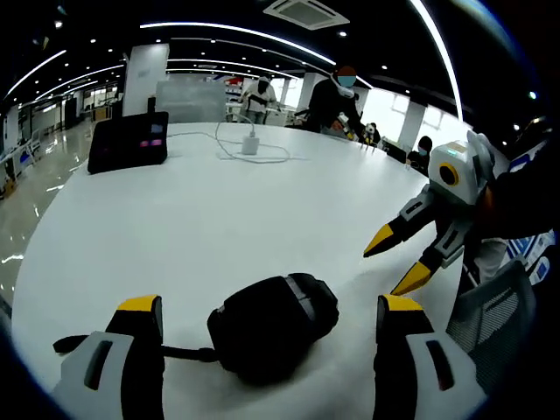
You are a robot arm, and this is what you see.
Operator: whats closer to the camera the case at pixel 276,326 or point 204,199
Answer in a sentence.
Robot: Depth-wise, of the case at pixel 276,326 and point 204,199, the nearer is the case at pixel 276,326.
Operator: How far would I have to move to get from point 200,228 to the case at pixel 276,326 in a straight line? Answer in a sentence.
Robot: The straight-line distance between point 200,228 and the case at pixel 276,326 is 19.9 centimetres.
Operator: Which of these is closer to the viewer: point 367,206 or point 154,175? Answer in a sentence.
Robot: Comparing point 367,206 with point 154,175, the nearer to the camera is point 154,175.
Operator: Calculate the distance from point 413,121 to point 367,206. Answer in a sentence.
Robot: Point 413,121 and point 367,206 sit about 549.5 centimetres from each other.
